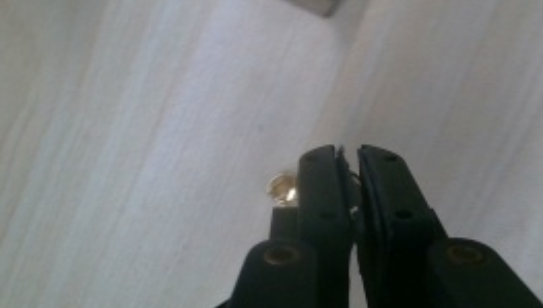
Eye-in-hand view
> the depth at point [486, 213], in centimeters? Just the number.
14.4
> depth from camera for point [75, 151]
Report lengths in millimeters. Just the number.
146
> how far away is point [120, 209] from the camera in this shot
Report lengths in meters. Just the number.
0.147
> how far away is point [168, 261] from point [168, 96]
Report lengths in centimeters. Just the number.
5.3
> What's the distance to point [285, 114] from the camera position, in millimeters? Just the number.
145
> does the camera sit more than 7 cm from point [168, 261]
yes
